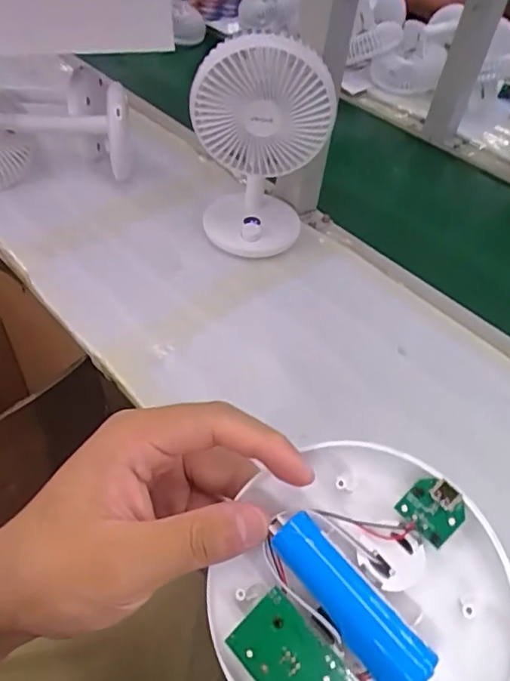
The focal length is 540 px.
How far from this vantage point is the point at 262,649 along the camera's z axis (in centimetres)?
19.2

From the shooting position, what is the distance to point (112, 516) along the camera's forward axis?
0.203m

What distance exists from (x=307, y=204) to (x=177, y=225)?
0.523 feet

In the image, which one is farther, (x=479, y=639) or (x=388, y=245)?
(x=388, y=245)

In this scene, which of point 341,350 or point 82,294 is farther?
point 82,294

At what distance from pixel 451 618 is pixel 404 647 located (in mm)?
21

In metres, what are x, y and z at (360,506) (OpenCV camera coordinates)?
(0.041, 0.064, 0.207)

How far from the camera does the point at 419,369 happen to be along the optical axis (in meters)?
0.508

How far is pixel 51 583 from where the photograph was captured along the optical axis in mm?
194

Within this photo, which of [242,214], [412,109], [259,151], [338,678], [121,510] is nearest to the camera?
[338,678]

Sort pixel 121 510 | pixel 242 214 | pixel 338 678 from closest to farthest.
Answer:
pixel 338 678 → pixel 121 510 → pixel 242 214

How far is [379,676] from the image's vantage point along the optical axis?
0.180 meters

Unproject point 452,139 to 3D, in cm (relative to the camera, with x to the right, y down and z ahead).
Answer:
(29.9, -30.5, 82.0)

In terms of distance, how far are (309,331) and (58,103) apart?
0.442m

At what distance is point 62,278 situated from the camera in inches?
25.30

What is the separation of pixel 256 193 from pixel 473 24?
0.389 metres

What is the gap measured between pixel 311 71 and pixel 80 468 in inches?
14.48

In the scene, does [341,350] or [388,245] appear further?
[388,245]

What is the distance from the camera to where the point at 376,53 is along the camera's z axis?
916mm

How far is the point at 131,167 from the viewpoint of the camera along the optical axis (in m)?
0.693

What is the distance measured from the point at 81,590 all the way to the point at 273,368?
0.353 meters

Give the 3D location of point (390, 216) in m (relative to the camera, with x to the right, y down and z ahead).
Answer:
(0.210, -0.193, 0.838)

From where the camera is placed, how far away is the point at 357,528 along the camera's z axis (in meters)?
0.195
